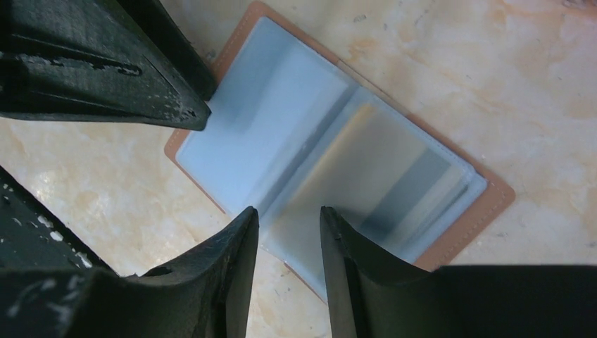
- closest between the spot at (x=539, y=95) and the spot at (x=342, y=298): The spot at (x=342, y=298).
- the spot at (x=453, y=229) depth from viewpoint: 6 inches.
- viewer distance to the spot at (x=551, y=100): 5 inches.
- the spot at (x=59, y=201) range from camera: 9 inches.
